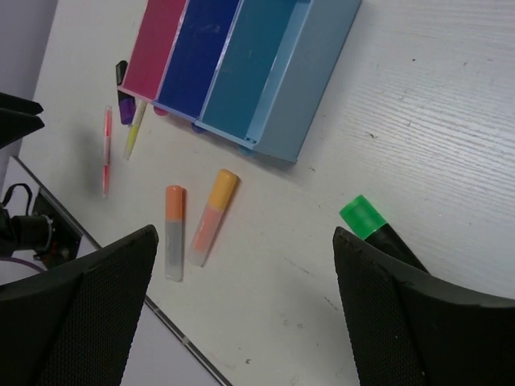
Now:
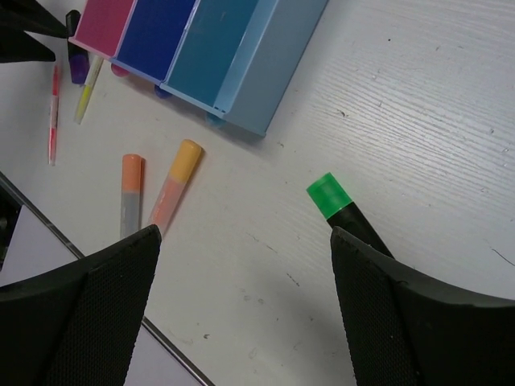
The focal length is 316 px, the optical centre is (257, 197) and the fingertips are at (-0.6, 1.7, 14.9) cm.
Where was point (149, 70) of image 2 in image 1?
[185, 109]
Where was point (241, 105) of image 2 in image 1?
[271, 135]
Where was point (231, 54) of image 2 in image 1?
[260, 87]
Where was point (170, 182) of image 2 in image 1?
[208, 210]
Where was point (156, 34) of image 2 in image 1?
[191, 76]
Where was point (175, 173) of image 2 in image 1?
[213, 201]
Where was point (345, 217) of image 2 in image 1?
[380, 239]
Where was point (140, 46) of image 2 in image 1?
[177, 88]
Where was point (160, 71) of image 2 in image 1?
[195, 110]
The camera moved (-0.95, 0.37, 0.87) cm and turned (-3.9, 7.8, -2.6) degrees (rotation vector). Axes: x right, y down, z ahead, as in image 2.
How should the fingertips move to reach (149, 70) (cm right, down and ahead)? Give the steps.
Match in image 1: (185, 109)
Lens distortion: small
Corrected for the turn = (185, 109) rotated by (3.9, -7.8, 2.6) degrees = (141, 77)
Disparity in x = 141 - 149 = -8 px, too small to triangulate
Depth ~ 29.5 cm
Right of the camera ~ -10.2 cm
Down from the camera ~ -12.0 cm
Offset = (right, down, depth) - fingertips = (-10.2, -12.0, 29.5) - (-0.6, 1.7, 14.9) = (-9.6, -13.7, 14.6) cm
Is that point where the fingertips would close? no
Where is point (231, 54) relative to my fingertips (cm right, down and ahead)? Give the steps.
Match in image 1: (260, 87)
Lens distortion: small
Corrected for the turn = (260, 87) rotated by (3.9, -7.8, 2.6) degrees = (222, 61)
Disparity in x = 222 - 231 = -9 px, too small to triangulate
Depth ~ 31.5 cm
Right of the camera ~ -2.7 cm
Down from the camera ~ -14.4 cm
Offset = (right, down, depth) - fingertips = (-2.7, -14.4, 31.5) - (-0.6, 1.7, 14.9) = (-2.1, -16.1, 16.6) cm
Is that point where the fingertips would close? no
